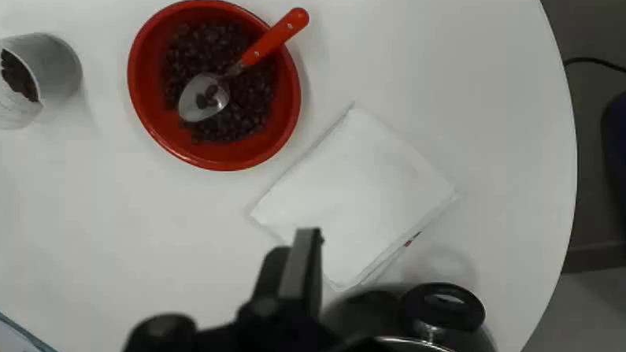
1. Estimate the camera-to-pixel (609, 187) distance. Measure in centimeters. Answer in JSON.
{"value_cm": 135.4}
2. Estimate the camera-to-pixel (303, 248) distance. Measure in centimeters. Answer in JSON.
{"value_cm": 14.2}
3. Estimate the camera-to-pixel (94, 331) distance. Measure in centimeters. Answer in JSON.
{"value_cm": 77.4}
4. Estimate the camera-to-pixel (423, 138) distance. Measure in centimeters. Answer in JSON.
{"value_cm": 58.2}
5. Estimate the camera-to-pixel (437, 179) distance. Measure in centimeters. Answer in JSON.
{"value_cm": 59.3}
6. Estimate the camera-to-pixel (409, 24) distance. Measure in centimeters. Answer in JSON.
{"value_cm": 53.8}
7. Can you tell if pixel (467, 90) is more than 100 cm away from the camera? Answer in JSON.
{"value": false}
